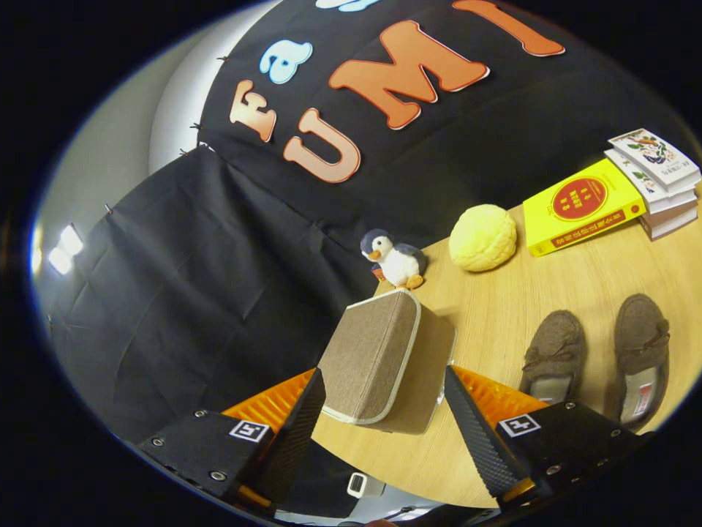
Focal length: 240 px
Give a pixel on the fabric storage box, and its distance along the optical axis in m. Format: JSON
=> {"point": [376, 359], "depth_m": 0.301}
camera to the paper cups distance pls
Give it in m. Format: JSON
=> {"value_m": null}
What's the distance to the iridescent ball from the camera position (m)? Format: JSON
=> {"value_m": null}
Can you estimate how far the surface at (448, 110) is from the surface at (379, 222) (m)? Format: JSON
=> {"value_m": 0.571}
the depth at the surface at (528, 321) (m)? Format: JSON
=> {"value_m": 0.309}
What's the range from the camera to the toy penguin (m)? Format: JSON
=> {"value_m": 0.649}
